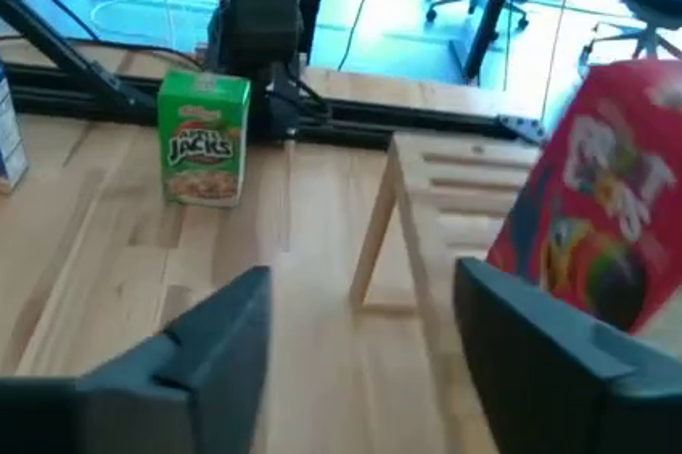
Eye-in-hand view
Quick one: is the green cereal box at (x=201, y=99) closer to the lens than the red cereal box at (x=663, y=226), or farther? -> farther
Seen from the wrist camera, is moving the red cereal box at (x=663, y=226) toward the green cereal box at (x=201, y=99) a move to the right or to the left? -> left
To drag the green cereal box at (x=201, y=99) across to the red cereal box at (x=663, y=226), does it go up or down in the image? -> down
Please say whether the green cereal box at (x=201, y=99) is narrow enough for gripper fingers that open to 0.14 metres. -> Yep.
